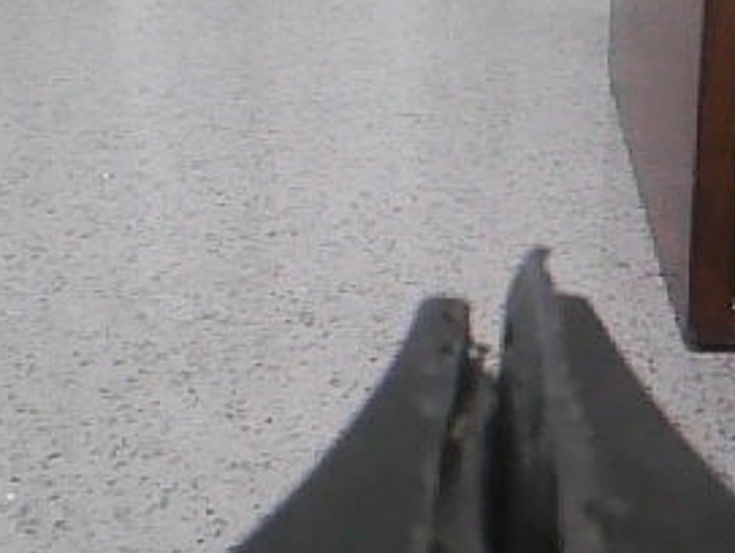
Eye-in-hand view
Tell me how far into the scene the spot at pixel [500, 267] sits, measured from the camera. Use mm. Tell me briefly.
Looking through the camera, the spot at pixel [500, 267] is about 405 mm away.
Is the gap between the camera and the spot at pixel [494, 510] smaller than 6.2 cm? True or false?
False
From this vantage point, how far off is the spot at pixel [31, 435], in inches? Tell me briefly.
In camera coordinates, the spot at pixel [31, 435] has a depth of 13.1 in.
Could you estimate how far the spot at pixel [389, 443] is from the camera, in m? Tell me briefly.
Seen from the camera, the spot at pixel [389, 443] lies at a depth of 0.097 m.
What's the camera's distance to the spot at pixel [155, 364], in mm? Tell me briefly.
Measured from the camera, the spot at pixel [155, 364] is 361 mm away.
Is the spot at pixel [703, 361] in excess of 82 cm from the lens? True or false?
False
